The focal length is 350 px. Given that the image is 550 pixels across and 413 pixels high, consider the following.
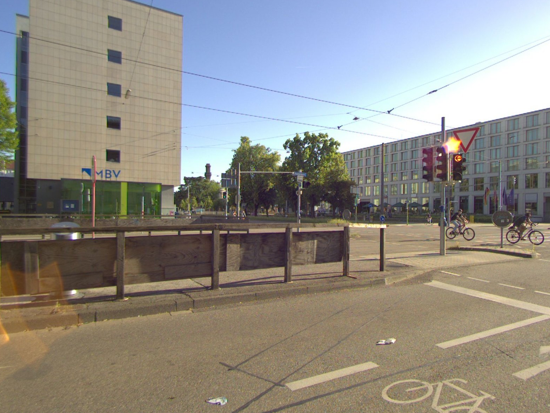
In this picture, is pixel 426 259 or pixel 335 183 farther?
pixel 335 183

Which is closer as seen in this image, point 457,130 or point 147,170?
point 457,130

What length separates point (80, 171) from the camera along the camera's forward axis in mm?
34994

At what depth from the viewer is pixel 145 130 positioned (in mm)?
37886

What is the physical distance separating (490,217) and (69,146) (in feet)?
118

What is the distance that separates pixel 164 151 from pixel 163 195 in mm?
4737

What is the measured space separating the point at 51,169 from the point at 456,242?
35230 millimetres

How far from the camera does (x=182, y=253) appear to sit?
5572 mm

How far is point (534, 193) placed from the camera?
71992 millimetres

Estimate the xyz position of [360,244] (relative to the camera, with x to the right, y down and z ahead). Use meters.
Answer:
(3.60, 1.54, 14.41)

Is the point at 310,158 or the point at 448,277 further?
the point at 310,158

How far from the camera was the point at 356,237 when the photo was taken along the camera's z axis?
17.7 m

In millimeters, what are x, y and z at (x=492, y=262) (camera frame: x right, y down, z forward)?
(6132, 1518, 9532)

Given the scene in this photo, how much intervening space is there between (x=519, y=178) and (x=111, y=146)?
8061 centimetres

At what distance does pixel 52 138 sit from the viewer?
1332 inches

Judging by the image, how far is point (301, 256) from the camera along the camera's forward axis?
22.1ft

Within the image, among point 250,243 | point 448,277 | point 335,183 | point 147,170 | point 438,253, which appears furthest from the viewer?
point 335,183

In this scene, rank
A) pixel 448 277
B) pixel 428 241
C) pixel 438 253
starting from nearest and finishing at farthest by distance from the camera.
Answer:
pixel 448 277, pixel 438 253, pixel 428 241

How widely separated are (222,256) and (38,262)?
2.55m

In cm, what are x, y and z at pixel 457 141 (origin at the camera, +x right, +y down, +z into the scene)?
(582, -200, 1085)

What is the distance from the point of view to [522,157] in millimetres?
74352

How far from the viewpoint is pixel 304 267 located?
8.05 metres

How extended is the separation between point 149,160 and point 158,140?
7.76ft
